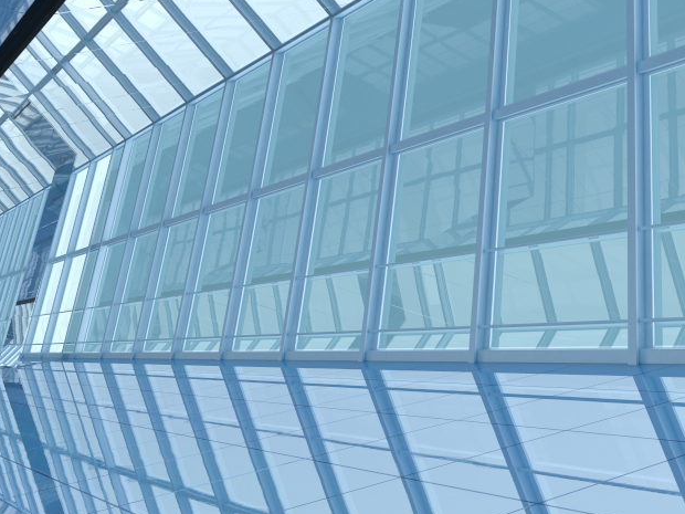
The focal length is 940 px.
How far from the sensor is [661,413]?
5304 mm

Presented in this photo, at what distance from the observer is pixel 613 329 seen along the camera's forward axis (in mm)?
48486

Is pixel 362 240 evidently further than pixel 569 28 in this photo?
No

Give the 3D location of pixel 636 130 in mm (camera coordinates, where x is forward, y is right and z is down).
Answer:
(7649, 2407, -977)

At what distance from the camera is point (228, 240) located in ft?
115

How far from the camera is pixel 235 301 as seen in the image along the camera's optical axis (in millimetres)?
14510

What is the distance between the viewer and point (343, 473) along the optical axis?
505cm

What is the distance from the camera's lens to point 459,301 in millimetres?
42265

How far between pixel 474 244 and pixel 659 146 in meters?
14.8

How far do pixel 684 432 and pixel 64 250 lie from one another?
61.4ft

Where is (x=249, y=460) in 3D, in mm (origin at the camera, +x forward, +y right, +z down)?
(5824, -507, 1058)

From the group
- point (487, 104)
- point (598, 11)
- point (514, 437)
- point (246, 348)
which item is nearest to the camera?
point (514, 437)

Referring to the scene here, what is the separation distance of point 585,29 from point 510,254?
14.2 metres

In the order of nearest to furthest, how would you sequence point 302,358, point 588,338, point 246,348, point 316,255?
point 302,358 < point 246,348 < point 316,255 < point 588,338

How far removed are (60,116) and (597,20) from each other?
135ft

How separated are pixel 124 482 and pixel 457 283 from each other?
3710 centimetres

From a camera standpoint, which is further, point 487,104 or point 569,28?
point 569,28

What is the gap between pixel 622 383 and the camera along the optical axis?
6.56 m

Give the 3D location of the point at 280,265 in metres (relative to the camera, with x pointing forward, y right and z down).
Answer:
(35.65, -2.24, 0.23)

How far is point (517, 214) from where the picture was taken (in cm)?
4562

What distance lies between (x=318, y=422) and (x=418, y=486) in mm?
2381

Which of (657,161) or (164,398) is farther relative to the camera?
(657,161)

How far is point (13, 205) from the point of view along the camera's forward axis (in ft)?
105
